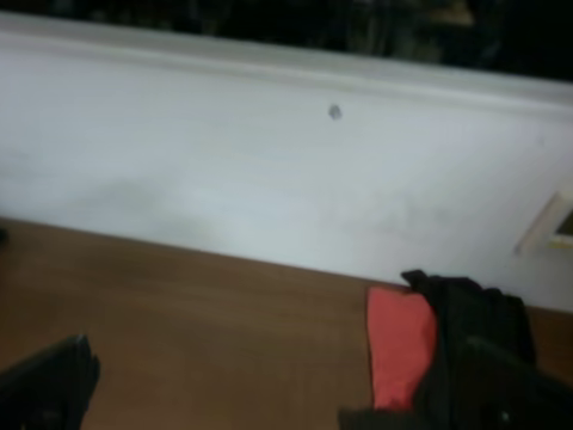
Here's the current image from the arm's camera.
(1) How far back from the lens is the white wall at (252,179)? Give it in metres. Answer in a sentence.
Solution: The white wall at (252,179) lies at roughly 0.630 m from the camera.
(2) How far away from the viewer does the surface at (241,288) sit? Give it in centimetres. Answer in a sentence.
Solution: Seen from the camera, the surface at (241,288) lies at a depth of 70.9 cm.
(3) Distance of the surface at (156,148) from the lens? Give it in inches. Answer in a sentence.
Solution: The surface at (156,148) appears at a camera distance of 24.1 in.
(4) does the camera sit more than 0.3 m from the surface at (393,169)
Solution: Yes.
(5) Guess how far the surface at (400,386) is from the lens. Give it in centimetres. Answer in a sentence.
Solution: In camera coordinates, the surface at (400,386) has a depth of 59.2 cm.
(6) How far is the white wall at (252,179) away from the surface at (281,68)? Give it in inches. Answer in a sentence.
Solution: The white wall at (252,179) and the surface at (281,68) sit about 7.5 in from each other.
